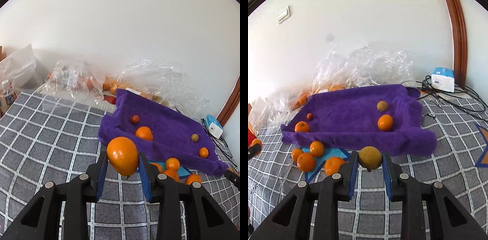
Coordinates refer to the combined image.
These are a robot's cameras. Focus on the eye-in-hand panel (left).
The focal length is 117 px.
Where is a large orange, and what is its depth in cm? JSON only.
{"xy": [122, 156], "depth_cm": 10.2}
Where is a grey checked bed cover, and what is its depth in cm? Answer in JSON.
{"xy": [38, 141], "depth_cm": 17.6}
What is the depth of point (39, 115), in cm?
21.8
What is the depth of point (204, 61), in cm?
40.9
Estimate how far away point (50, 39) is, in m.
0.350
